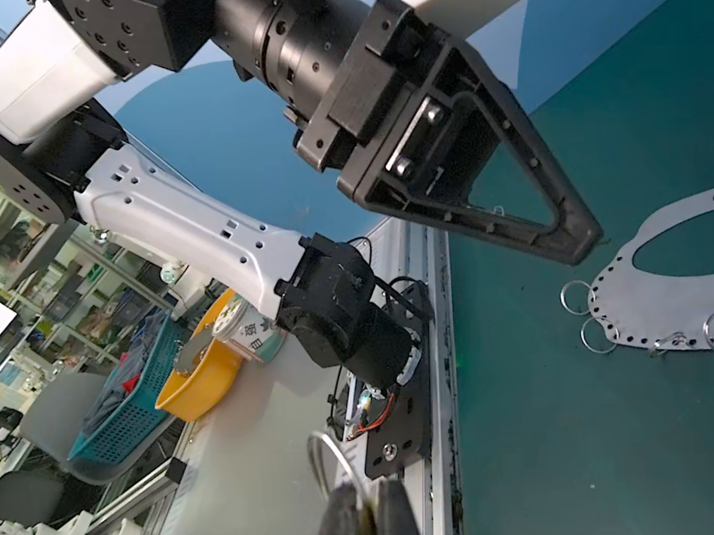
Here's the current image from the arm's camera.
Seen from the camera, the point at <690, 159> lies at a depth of 38.2 centimetres.
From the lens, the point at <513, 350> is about 41.8 centimetres away.
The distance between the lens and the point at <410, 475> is 42.7 centimetres.
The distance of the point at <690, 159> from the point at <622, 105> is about 13.0 centimetres.
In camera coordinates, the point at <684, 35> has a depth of 47.5 centimetres.
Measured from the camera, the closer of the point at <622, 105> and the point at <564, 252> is the point at <564, 252>.
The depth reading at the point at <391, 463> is 44.0 centimetres.
